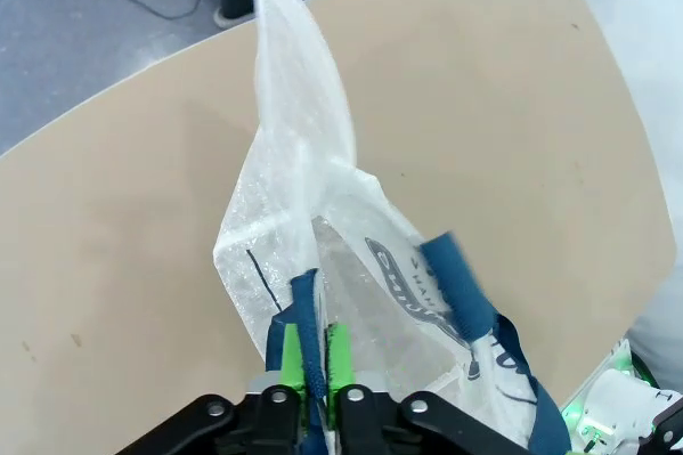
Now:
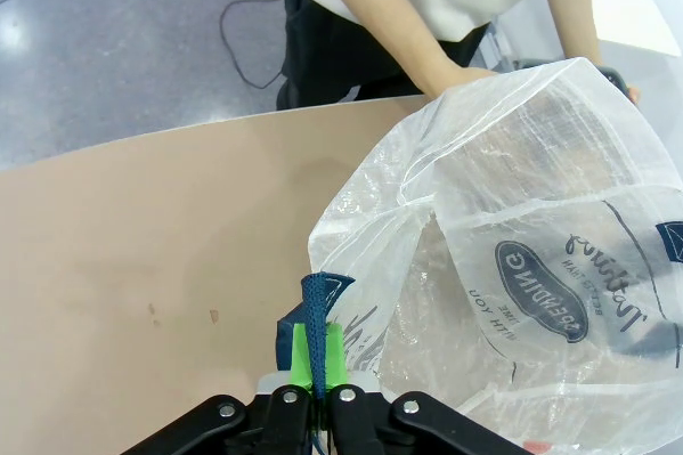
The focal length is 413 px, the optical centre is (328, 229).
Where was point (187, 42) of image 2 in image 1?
[78, 9]
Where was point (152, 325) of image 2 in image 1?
[30, 365]
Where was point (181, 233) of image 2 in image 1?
[25, 269]
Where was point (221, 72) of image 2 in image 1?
[119, 28]
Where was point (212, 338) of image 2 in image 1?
[82, 364]
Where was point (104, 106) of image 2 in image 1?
[14, 102]
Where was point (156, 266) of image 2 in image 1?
[15, 308]
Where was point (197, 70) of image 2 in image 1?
[94, 34]
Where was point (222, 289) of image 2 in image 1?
[76, 315]
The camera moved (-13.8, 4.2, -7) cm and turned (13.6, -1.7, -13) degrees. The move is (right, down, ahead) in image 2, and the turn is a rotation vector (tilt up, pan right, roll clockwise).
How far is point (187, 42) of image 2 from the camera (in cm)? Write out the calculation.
Match in image 1: (78, 9)
Lens distortion: too large to triangulate
Depth by eye ≈ 132.2 cm
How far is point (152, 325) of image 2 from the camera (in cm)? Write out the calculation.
Match in image 1: (30, 365)
Lens distortion: too large to triangulate
Depth by eye ≈ 35.0 cm
